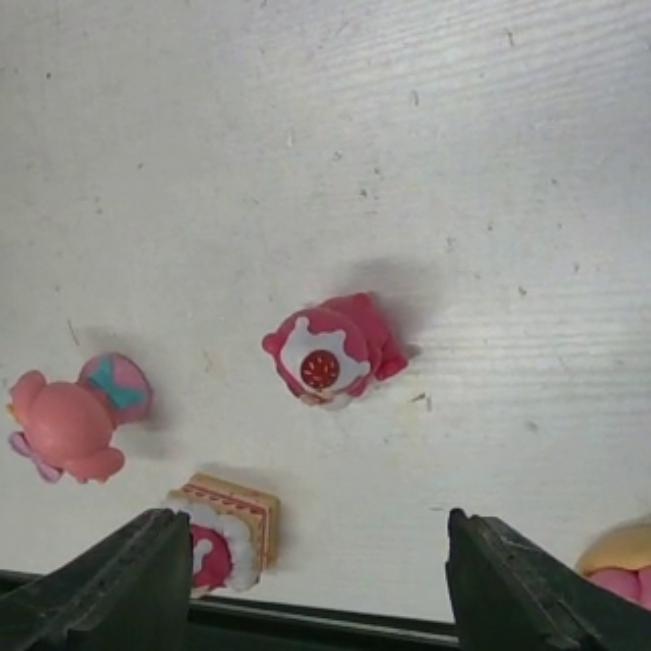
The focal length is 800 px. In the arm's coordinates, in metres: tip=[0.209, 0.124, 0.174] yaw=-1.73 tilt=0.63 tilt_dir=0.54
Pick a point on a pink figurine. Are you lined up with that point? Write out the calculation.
Pink figurine: pixel (332, 348)
Going straight down, the gripper lands at: (509, 257)
Error right in the picture ≈ -0.047 m
Error up in the picture ≈ -0.026 m
Picture right, in the arm's axes = (cos(yaw), sin(yaw)) = (cos(-1.73), sin(-1.73)) = (-0.159, -0.987)
Picture up, in the arm's axes = (-sin(yaw), cos(yaw)) = (0.987, -0.159)
Move = error right × picture right + error up × picture up = -0.047 × (-0.159, -0.987) + (-0.026) × (0.987, -0.159) = (-0.018, 0.051) m
New position = tip + move = (0.209, 0.124) + (-0.018, 0.051) = (0.191, 0.175) m
Distance to move = √((-0.018)² + 0.051²) = 0.054 m
Lined up (within 0.02 m)? 0.054 ≥ 0.02, so no
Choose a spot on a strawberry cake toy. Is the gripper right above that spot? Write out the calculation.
Strawberry cake toy: pixel (232, 517)
Going straight down, the gripper lands at: (509, 257)
Error right in the picture ≈ -0.105 m
Error up in the picture ≈ -0.124 m
Picture right, in the arm's axes = (cos(yaw), sin(yaw)) = (cos(-1.73), sin(-1.73)) = (-0.159, -0.987)
Picture up, in the arm's axes = (-sin(yaw), cos(yaw)) = (0.987, -0.159)
Move = error right × picture right + error up × picture up = -0.105 × (-0.159, -0.987) + (-0.124) × (0.987, -0.159) = (-0.106, 0.123) m
New position = tip + move = (0.209, 0.124) + (-0.106, 0.123) = (0.103, 0.247) m
Distance to move = √((-0.106)² + 0.123²) = 0.162 m
Lined up (within 0.02 m)? 0.162 ≥ 0.02, so no
